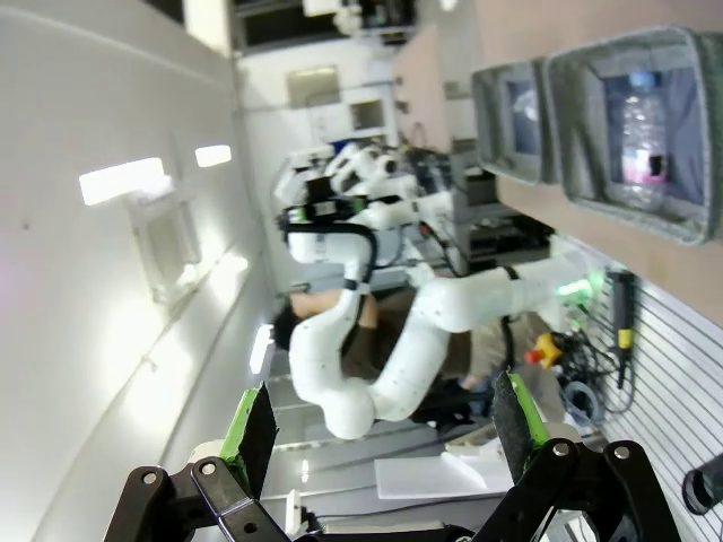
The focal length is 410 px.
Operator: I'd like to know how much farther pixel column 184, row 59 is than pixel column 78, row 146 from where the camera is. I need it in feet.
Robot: 5.7 feet
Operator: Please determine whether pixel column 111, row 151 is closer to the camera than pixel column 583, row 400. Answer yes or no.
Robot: No
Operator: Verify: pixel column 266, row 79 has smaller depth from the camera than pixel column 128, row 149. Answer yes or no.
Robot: No
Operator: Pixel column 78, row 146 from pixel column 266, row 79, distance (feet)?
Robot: 14.3 feet
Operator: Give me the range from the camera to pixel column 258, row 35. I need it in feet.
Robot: 17.3 feet
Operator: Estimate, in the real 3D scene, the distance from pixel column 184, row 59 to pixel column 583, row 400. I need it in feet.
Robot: 14.5 feet
